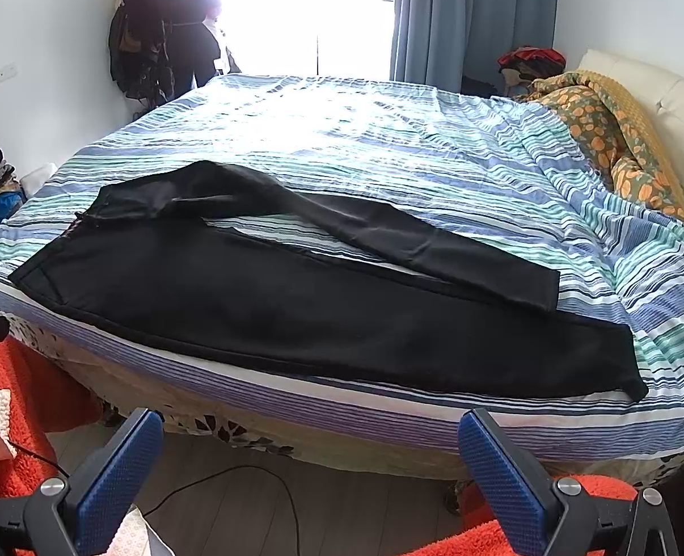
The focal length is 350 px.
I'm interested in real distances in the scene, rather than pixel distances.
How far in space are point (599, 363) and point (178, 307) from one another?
1.639 feet

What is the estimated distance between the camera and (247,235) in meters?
0.487

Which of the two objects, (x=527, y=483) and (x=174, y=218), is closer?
(x=527, y=483)

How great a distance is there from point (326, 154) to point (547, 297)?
0.591 m

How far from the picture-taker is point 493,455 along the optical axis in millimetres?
89

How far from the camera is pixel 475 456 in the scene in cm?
10.1

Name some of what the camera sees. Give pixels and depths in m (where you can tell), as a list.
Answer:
- striped bed (388, 147): 0.888 m
- orange-patterned quilt (604, 130)

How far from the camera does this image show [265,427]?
40.5 cm

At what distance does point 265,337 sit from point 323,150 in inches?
23.44

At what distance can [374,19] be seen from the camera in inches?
80.52

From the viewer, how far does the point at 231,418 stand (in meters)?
0.434

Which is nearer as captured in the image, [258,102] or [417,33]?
[258,102]

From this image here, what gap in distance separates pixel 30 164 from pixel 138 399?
189.6cm

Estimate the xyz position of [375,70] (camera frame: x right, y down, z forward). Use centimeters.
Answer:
(29.0, -155.6, 228.8)

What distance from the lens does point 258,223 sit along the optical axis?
1.710 feet

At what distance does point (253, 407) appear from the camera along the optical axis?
0.335m

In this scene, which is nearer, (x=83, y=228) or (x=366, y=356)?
(x=366, y=356)

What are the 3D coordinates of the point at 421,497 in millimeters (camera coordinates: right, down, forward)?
(177, 444, 604)
